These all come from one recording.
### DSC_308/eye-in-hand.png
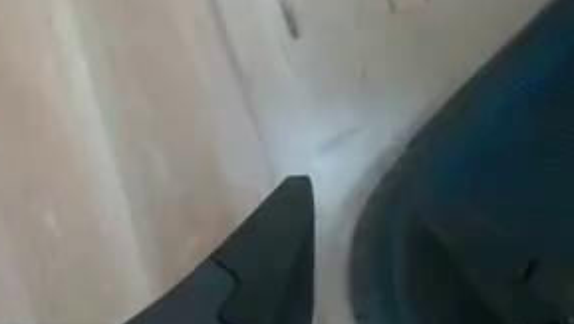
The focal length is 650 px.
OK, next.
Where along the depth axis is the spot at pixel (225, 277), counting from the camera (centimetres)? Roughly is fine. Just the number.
7
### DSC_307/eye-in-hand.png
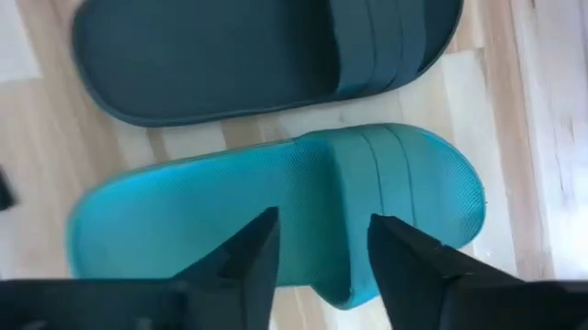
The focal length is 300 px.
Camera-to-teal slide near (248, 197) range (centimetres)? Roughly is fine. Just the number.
18
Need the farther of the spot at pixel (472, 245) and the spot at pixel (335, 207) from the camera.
spot at pixel (472, 245)
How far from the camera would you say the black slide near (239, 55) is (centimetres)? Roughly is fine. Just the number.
17
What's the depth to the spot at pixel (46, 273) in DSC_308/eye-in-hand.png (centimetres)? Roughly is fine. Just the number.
14
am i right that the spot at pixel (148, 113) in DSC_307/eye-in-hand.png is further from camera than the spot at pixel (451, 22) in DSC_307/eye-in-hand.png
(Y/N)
N.
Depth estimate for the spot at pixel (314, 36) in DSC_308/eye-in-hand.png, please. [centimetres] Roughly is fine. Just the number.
16
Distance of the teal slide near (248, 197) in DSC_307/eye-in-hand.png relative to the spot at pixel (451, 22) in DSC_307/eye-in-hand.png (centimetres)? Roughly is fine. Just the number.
18
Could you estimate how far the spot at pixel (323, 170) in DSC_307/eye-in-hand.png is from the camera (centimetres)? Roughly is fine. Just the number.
17
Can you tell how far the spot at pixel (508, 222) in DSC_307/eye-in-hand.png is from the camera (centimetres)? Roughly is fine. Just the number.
27
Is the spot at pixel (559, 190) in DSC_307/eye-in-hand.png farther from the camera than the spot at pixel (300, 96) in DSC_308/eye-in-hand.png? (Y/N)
Y.
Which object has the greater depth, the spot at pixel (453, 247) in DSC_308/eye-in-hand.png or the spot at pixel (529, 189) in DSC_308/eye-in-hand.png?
spot at pixel (529, 189) in DSC_308/eye-in-hand.png
